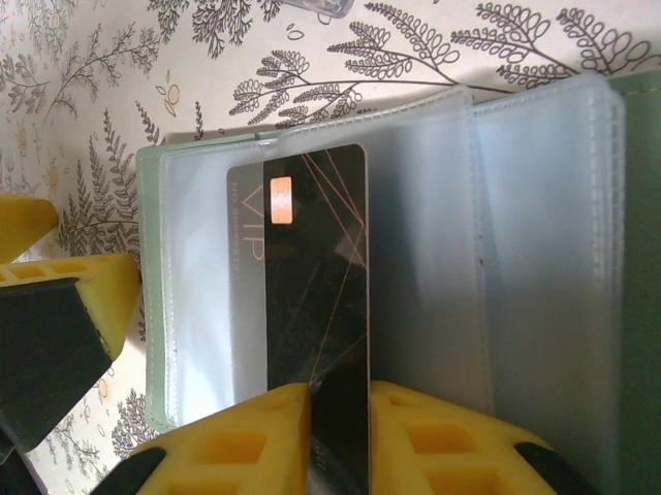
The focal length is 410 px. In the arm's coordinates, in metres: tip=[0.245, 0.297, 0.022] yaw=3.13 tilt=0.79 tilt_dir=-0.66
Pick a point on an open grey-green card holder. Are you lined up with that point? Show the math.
Open grey-green card holder: at (156, 227)
Where the gripper would land, going straight down: (338, 400)
Error right in the picture ≈ -0.091 m
Error up in the picture ≈ 0.044 m
Picture right, in the arm's axes = (cos(yaw), sin(yaw)) = (cos(3.13), sin(3.13)) = (-1.000, 0.012)
Picture up, in the arm's axes = (-sin(yaw), cos(yaw)) = (-0.012, -1.000)
Move = error right × picture right + error up × picture up = -0.091 × (-1.000, 0.012) + 0.044 × (-0.012, -1.000) = (0.090, -0.045) m
Goal = tip + move = (0.245, 0.297) + (0.090, -0.045) = (0.335, 0.252) m
Length of the move = √(0.090² + (-0.045)²) = 0.101 m
Lined up (within 0.02 m)? 0.101 ≥ 0.02, so no
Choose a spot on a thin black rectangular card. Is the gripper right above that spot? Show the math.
Thin black rectangular card: at (315, 277)
Where the gripper would land, going straight down: (338, 400)
Error right in the picture ≈ -0.003 m
Error up in the picture ≈ 0.028 m
Picture right, in the arm's axes = (cos(yaw), sin(yaw)) = (cos(3.13), sin(3.13)) = (-1.000, 0.012)
Picture up, in the arm's axes = (-sin(yaw), cos(yaw)) = (-0.012, -1.000)
Move = error right × picture right + error up × picture up = -0.003 × (-1.000, 0.012) + 0.028 × (-0.012, -1.000) = (0.003, -0.028) m
Goal = tip + move = (0.245, 0.297) + (0.003, -0.028) = (0.248, 0.269) m
Length of the move = √(0.003² + (-0.028)²) = 0.028 m
Lined up (within 0.02 m)? 0.028 ≥ 0.02, so no
